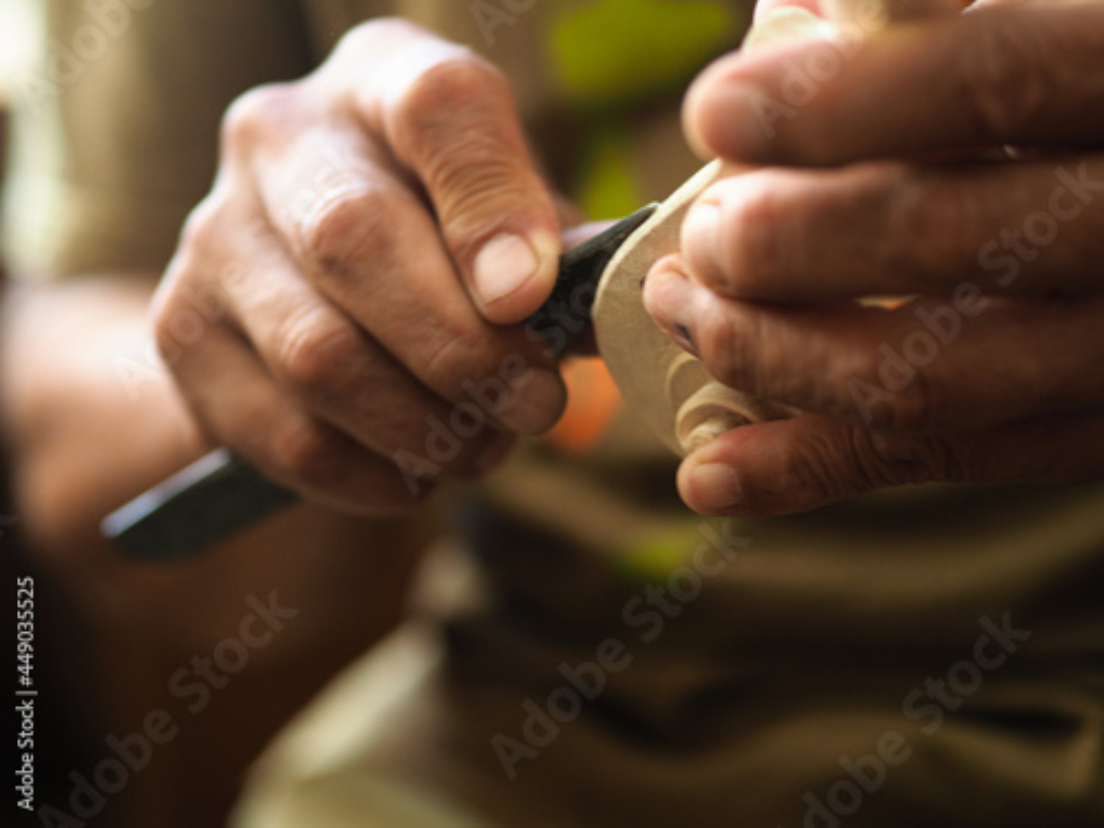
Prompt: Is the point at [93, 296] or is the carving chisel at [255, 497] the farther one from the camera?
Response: point at [93, 296]

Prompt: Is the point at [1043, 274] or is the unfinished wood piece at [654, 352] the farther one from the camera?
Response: unfinished wood piece at [654, 352]

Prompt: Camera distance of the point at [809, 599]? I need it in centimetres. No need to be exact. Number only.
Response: 37

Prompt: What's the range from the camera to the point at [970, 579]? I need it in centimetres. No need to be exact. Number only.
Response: 35

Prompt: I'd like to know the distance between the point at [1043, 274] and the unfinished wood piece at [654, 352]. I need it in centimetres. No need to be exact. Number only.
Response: 9

